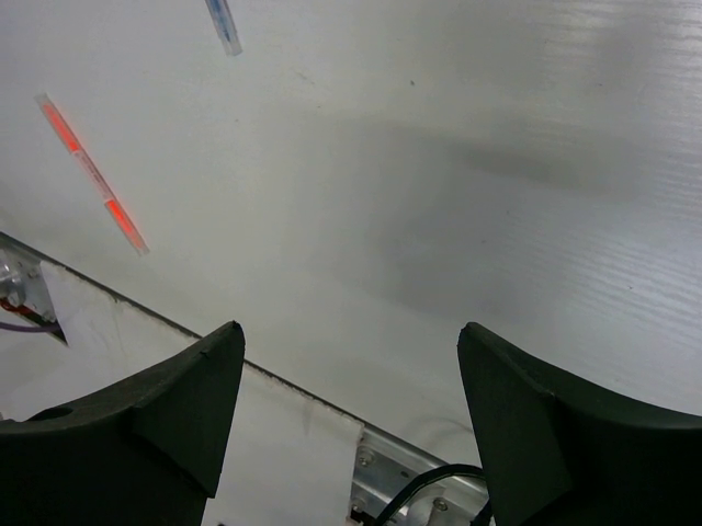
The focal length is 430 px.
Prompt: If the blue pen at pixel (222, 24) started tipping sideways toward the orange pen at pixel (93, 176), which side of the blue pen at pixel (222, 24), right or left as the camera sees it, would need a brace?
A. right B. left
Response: B

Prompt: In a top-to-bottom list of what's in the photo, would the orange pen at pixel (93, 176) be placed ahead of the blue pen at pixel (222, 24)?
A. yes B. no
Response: B

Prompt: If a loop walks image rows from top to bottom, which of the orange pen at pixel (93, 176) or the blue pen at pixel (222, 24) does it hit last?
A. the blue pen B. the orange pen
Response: B

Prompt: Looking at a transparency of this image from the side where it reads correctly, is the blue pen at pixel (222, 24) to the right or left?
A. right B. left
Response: B

